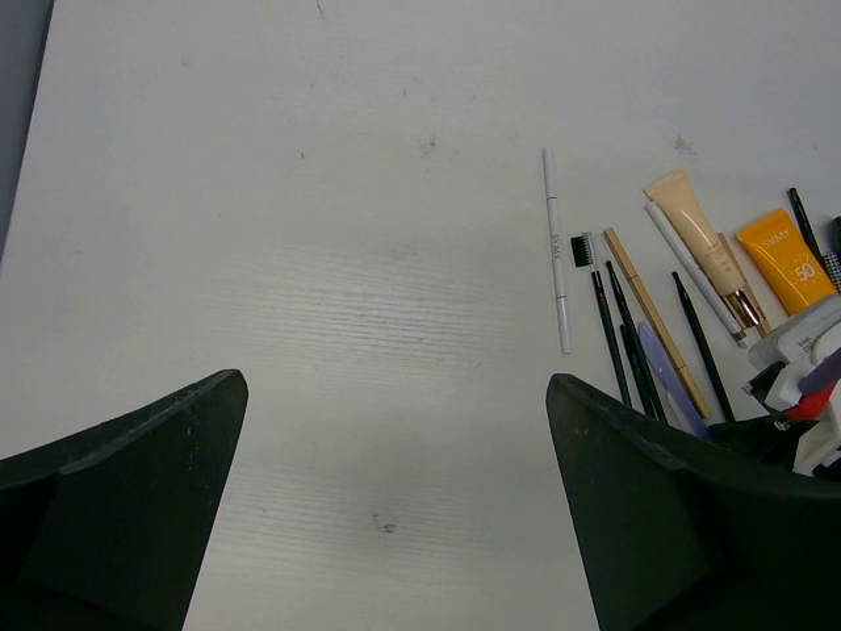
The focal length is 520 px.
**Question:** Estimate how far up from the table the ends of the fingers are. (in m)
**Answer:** I'd estimate 0.208m.

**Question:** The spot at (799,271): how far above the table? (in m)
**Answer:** Its height is 0.016m.

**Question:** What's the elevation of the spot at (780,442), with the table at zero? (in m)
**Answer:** Its height is 0.121m.

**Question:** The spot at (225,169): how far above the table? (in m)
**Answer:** It's 0.000m up.

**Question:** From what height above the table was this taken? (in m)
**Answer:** It's 0.358m up.

